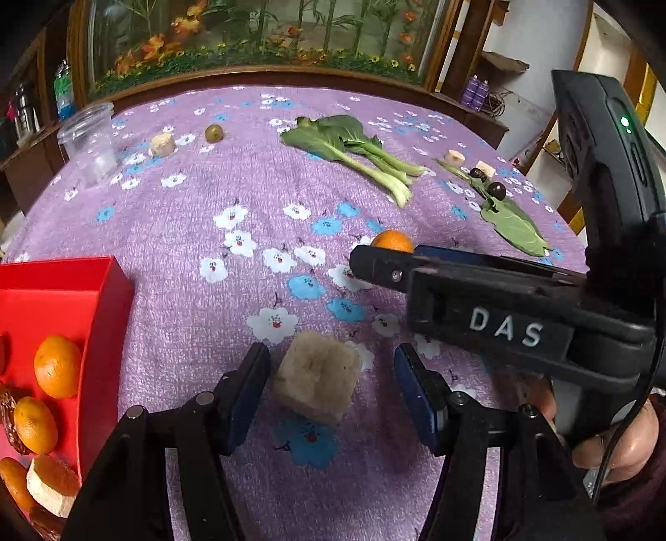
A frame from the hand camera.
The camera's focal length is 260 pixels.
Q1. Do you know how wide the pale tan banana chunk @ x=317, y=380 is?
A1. Around 3.4cm, I'd say.

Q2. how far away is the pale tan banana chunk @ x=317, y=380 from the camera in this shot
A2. I'd say 10.3cm.

